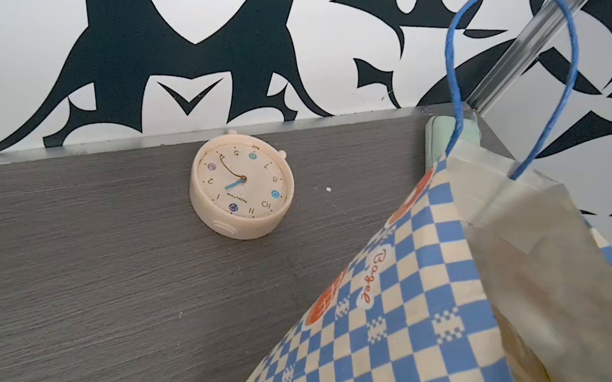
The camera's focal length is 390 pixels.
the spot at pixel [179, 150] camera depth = 48.6 cm.
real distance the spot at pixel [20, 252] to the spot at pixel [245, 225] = 23.1 cm.
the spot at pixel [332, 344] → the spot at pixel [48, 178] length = 36.4 cm.
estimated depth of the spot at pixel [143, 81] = 44.9 cm.
